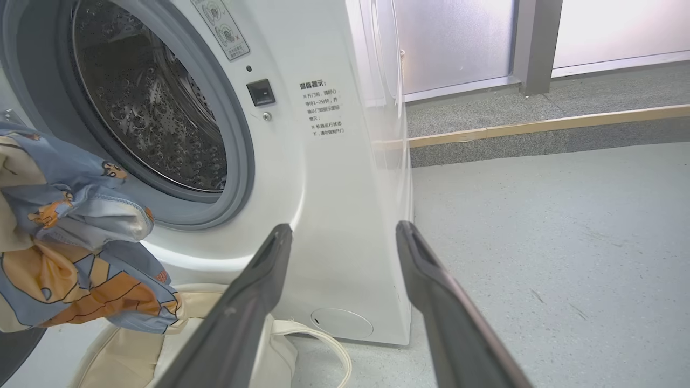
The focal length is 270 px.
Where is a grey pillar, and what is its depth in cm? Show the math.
Pixel: (528, 60)
Edge pixels: (515, 45), (555, 48)
Size in pixels = sqrt((555 - 515)**2 + (48 - 45)**2) = 40 px
Real size ~ 13.2 cm
Distance from the camera = focal length * real size / size in pixels = 270 * 13.2 / 40 = 89.1 cm
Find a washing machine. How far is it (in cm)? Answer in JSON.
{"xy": [230, 95], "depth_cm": 25.6}
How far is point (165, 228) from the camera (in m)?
0.432
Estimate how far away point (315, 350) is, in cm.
51.0
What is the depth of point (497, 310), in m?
0.498
